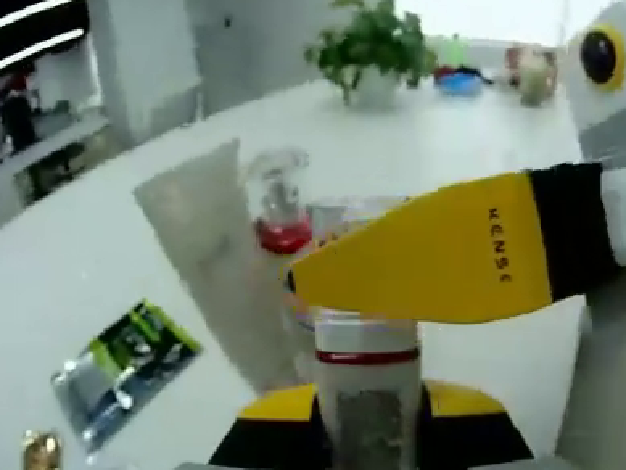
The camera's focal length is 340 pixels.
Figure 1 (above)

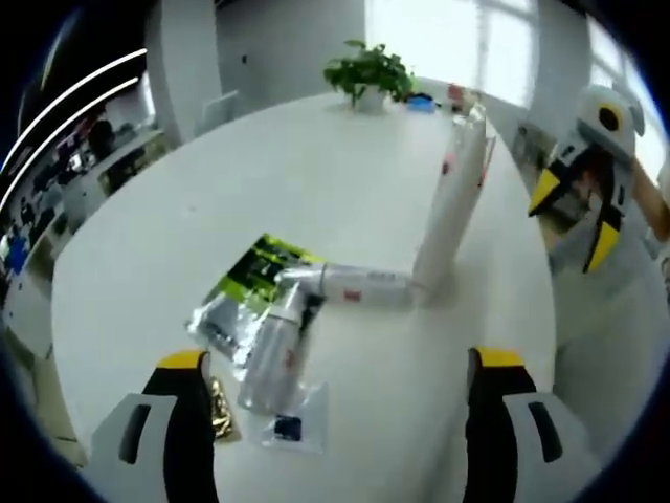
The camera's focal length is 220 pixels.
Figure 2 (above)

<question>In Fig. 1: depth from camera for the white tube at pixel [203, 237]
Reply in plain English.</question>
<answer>From where the picture was taken, the white tube at pixel [203, 237] is about 16.0 cm away.</answer>
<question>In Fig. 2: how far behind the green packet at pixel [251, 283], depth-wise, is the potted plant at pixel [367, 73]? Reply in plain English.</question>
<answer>Compared with the green packet at pixel [251, 283], the potted plant at pixel [367, 73] is farther from the lens by 42.9 cm.</answer>
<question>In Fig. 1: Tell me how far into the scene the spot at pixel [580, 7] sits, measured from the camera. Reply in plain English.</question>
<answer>The estimated depth of the spot at pixel [580, 7] from the camera is 124.9 cm.</answer>
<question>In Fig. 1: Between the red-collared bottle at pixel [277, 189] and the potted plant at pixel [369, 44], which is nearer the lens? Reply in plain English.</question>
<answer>Between the potted plant at pixel [369, 44] and the red-collared bottle at pixel [277, 189], the one closer to the camera is the red-collared bottle.</answer>
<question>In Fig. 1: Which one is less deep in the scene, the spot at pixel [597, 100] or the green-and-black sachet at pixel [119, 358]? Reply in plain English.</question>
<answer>Of the spot at pixel [597, 100] and the green-and-black sachet at pixel [119, 358], the lower depth value goes to the spot at pixel [597, 100].</answer>
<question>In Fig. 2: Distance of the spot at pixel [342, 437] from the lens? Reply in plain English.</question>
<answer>The camera's distance to the spot at pixel [342, 437] comes out to 13.4 cm.</answer>
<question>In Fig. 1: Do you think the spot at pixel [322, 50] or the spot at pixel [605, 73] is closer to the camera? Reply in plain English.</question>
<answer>Between the spot at pixel [605, 73] and the spot at pixel [322, 50], the nearer to the camera turns out to be the spot at pixel [605, 73].</answer>
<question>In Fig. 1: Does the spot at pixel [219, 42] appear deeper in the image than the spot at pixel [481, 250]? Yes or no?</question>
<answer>yes</answer>
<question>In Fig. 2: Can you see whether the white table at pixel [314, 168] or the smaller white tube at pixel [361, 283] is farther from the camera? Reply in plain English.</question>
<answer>Looking at the white table at pixel [314, 168] and the smaller white tube at pixel [361, 283], the one further back is the white table.</answer>
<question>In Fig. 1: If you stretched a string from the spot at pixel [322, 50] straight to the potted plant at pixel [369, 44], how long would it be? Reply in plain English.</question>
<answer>The actual distance between the spot at pixel [322, 50] and the potted plant at pixel [369, 44] is close to 16.2 cm.</answer>
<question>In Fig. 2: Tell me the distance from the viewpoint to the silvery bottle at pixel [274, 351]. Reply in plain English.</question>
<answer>Relative to the camera, the silvery bottle at pixel [274, 351] sits at a depth of 15.8 cm.</answer>
